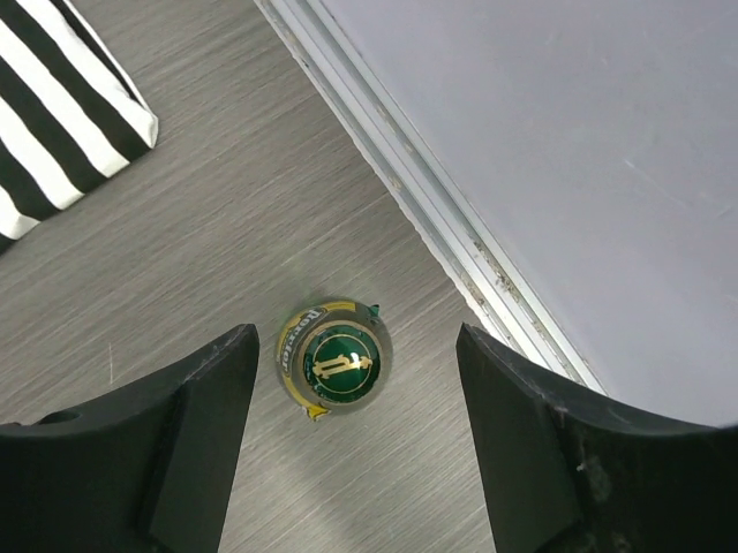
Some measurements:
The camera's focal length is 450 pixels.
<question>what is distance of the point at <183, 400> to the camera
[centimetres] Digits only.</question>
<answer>9.0</answer>
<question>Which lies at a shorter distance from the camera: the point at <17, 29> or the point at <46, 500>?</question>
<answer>point at <46, 500></answer>
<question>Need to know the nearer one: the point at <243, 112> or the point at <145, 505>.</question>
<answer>point at <145, 505></answer>
